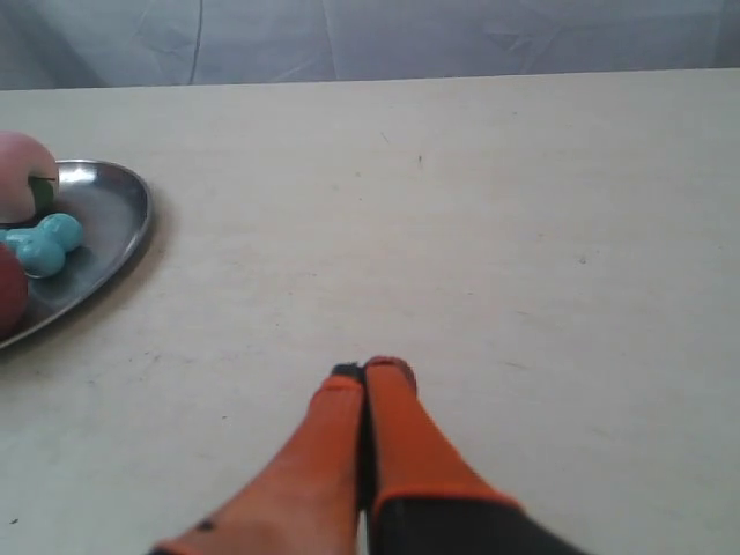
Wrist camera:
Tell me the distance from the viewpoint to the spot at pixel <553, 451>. 28.3 cm.
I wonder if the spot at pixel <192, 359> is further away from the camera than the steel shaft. Not in this picture.
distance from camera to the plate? 49.4 cm.
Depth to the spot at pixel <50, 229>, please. 44.1 cm.
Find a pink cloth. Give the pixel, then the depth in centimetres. Not in this picture.
